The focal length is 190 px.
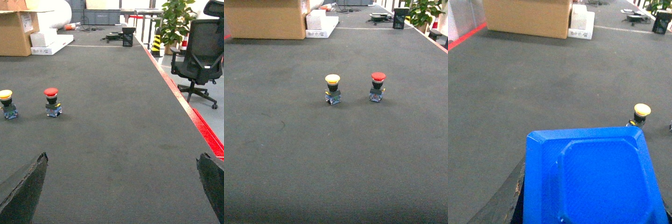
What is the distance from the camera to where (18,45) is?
1.104 meters

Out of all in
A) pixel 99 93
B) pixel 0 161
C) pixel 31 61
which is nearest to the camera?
pixel 0 161

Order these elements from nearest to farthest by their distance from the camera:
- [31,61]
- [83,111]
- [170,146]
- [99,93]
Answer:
[170,146], [83,111], [99,93], [31,61]

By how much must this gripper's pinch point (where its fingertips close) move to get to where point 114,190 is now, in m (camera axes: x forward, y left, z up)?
(0.236, 0.001, -0.117)

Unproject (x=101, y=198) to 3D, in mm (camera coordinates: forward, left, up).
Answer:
(321, 18, -151)

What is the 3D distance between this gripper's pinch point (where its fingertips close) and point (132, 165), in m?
0.303

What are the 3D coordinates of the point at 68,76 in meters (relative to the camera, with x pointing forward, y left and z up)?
(0.858, 0.203, 0.162)

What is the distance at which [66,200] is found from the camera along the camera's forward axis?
31.5 cm

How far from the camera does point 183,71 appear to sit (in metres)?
2.150

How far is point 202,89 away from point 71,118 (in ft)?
7.912

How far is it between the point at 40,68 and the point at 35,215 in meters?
0.812

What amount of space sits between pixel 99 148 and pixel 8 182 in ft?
1.189

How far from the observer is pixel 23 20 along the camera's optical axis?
1.077 metres

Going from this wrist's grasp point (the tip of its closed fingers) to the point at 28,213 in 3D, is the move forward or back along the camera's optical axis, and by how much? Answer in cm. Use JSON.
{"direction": "back", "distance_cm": 2.1}

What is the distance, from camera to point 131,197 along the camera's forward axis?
1.071 ft

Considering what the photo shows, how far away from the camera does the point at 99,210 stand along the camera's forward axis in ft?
0.997

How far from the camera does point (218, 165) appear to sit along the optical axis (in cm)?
9.1

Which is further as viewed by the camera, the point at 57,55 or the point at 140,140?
the point at 57,55

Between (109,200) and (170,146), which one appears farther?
(170,146)

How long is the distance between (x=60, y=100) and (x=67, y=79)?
0.691ft

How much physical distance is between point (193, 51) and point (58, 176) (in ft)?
6.825

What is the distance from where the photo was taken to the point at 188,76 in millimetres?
2129

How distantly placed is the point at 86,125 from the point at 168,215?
11.56 inches

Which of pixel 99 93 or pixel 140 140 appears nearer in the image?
pixel 140 140

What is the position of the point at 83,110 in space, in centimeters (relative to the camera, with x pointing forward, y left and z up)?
(58.3, 9.0, 0.3)

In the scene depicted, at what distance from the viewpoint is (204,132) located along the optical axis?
1.669ft

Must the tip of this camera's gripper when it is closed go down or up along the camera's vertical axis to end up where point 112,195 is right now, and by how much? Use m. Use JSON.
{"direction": "down", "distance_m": 0.123}
